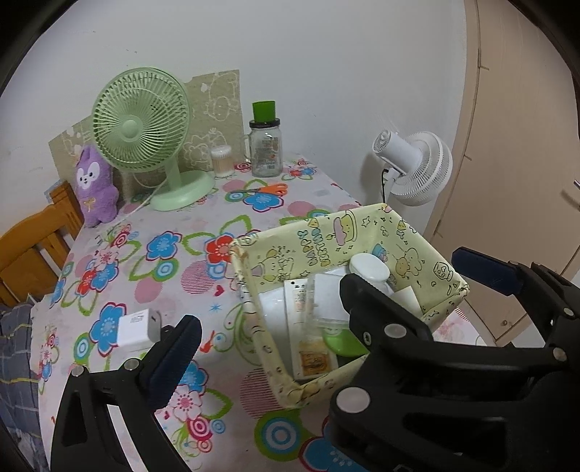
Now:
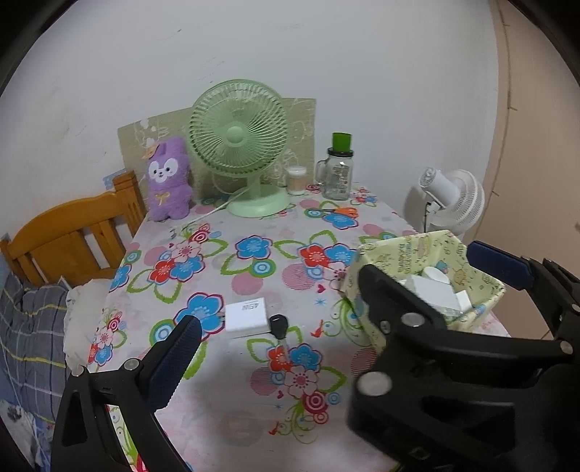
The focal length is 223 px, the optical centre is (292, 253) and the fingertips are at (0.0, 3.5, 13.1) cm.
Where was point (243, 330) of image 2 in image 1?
[134, 344]
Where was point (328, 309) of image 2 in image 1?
[222, 317]
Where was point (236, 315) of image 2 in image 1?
[126, 328]
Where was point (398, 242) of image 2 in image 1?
[297, 229]
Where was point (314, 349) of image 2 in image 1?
[201, 367]
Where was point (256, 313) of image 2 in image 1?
[141, 326]
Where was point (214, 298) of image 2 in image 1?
[119, 308]
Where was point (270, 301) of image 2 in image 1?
[164, 309]
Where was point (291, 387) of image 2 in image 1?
[175, 409]
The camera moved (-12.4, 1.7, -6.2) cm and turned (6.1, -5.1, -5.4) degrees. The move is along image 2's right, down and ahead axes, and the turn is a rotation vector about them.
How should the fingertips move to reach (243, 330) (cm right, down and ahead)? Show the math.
In image 1: (134, 344)
Lens distortion: too large to triangulate
Depth ≈ 26.6 cm
Right of the camera ≈ -6.3 cm
Down from the camera ≈ 9.7 cm
Offset = (right, down, depth) - fingertips = (-6.3, 9.7, 26.6) - (0.0, 3.5, 13.1) = (-6.3, 6.2, 13.5) cm
Between the fingers? no
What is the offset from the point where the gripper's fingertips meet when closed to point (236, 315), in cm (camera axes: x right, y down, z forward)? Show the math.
In image 1: (126, 328)
Lens distortion: too large to triangulate
Depth ≈ 27.8 cm
Right of the camera ≈ -7.4 cm
Down from the camera ≈ 8.1 cm
Offset = (right, down, depth) - fingertips = (-7.4, 8.1, 27.8) - (0.0, 3.5, 13.1) = (-7.4, 4.6, 14.7) cm
Between the fingers? no
